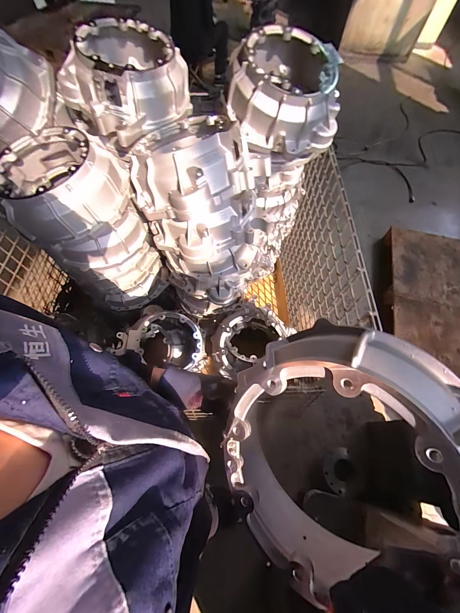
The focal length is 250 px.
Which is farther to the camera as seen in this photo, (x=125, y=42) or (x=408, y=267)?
(x=408, y=267)

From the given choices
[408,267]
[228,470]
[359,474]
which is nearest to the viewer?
[228,470]

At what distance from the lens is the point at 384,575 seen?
0.206 metres

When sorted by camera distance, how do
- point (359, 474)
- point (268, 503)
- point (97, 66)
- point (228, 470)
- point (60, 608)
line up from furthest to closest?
point (359, 474), point (97, 66), point (268, 503), point (228, 470), point (60, 608)

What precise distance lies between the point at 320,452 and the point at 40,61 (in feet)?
5.588

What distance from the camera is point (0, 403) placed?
150 mm

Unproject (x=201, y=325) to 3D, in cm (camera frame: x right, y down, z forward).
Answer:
(-12.9, 8.5, 112.8)

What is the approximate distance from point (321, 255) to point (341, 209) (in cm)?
17.5

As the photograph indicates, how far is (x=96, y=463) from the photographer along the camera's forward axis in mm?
190

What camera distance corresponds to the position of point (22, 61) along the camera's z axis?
627mm

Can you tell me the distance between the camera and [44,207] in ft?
1.761

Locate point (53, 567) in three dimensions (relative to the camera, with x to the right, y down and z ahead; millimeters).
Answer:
(-96, 143, 134)

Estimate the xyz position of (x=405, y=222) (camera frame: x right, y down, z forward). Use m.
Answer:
(1.428, -0.683, 1.998)

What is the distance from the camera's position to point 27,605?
0.121m

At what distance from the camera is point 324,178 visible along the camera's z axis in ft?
2.657

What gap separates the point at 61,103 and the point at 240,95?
542mm

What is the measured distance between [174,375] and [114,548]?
0.829ft

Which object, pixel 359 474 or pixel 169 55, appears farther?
pixel 359 474

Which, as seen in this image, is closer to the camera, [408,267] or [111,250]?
[111,250]

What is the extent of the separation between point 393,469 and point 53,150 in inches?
63.02

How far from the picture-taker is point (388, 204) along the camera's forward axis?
1.963m

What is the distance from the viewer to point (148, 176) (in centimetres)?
58.3

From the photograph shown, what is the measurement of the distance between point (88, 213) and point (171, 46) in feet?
1.684
